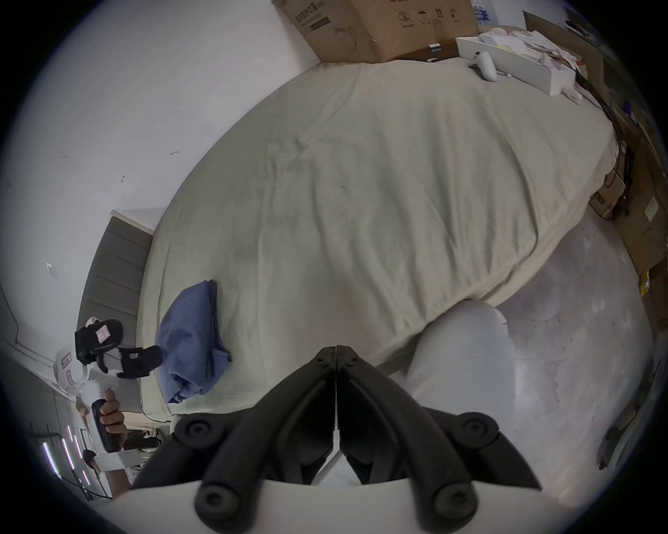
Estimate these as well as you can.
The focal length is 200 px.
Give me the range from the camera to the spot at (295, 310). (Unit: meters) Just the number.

0.204

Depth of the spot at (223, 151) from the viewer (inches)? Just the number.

23.7

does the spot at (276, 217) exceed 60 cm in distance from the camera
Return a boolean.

false

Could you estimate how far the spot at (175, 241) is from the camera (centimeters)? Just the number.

50.9

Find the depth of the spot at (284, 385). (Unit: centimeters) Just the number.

6.9

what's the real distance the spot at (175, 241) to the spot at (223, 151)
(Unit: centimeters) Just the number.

38.4

